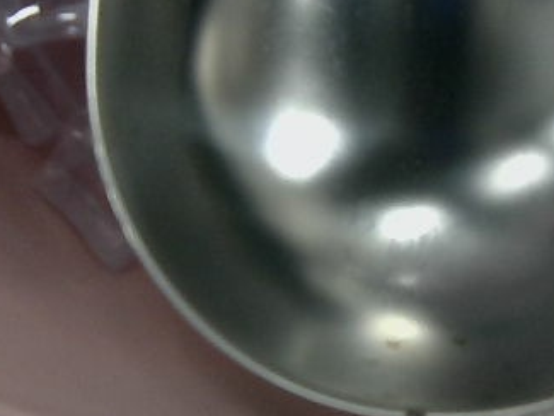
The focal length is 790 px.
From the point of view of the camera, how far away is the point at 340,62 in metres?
0.121

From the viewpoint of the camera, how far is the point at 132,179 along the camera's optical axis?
4.58 inches

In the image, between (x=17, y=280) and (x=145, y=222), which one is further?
(x=17, y=280)

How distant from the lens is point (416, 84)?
12.0 cm

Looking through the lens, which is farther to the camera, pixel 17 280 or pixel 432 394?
pixel 17 280

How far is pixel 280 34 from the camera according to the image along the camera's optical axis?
12.1 centimetres

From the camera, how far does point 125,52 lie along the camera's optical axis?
4.63 inches

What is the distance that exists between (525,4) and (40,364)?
9.5 cm

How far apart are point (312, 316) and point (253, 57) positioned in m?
0.040

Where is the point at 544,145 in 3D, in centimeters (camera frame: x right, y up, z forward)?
(4.1, 1.0, 11.7)

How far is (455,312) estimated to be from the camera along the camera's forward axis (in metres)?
0.114

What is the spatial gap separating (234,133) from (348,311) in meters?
0.032

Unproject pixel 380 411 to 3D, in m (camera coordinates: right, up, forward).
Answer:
(0.014, -0.028, 0.107)

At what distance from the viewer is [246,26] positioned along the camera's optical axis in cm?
12.1

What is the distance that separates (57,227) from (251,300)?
52mm

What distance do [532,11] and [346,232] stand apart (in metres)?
0.045

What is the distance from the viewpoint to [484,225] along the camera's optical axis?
0.385ft

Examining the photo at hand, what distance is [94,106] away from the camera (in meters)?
0.115

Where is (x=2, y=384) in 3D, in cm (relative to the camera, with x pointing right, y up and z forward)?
(-4.1, -2.6, 12.4)

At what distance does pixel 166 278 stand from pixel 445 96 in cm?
5.0

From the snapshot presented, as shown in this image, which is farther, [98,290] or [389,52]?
[98,290]
